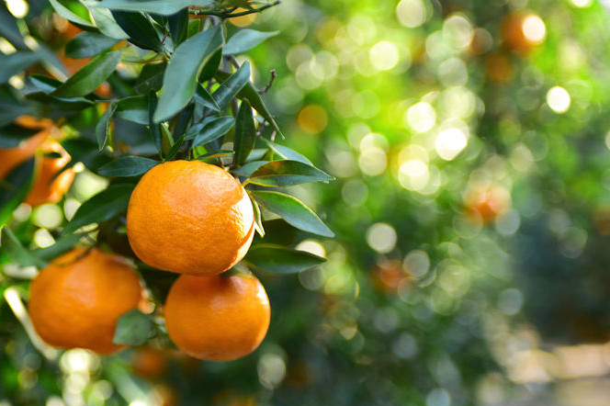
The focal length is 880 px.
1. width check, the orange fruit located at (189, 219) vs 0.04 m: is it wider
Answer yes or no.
Yes
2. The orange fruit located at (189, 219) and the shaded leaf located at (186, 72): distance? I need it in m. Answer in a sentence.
The estimated distance from the shaded leaf located at (186, 72) to the orange fruit located at (189, 219) is 0.081 m.
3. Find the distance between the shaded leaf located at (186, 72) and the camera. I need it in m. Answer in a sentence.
In this image, the depth of the shaded leaf located at (186, 72) is roughly 0.438 m.
